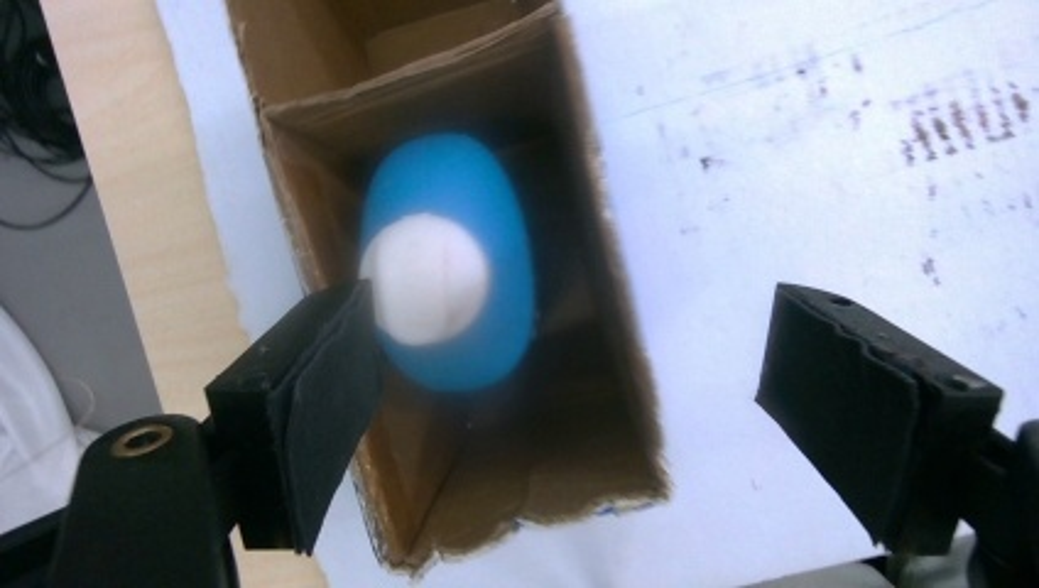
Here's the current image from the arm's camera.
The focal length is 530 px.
Let me know the length of the blue bottle.
I'd put the blue bottle at 8.1cm.

What's the range from the camera to the blue bottle?
Its depth is about 13.0cm.

What's the depth of the white cap in this frame?
Somewhere near 12.7cm.

How far is the blue bottle located at (457, 263) away from the white cap located at (425, 280)?
Around 0.9cm, point to point.

